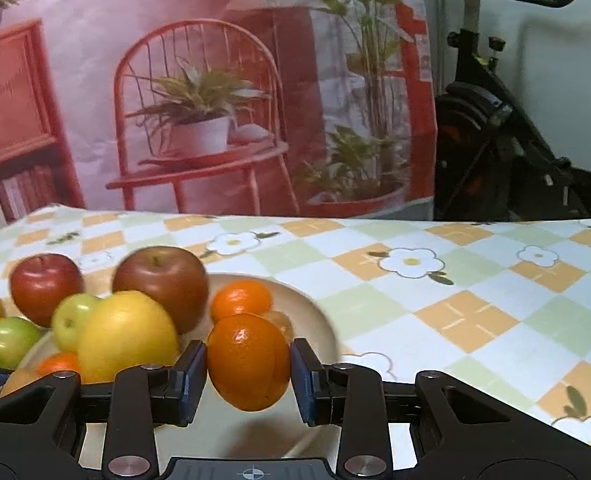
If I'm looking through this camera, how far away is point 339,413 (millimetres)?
98 mm
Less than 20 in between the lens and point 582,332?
yes
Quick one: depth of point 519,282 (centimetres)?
28.3 cm
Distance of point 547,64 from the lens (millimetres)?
1048 mm
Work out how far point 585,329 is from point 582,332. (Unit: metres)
0.006 m
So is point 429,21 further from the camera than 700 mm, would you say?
yes
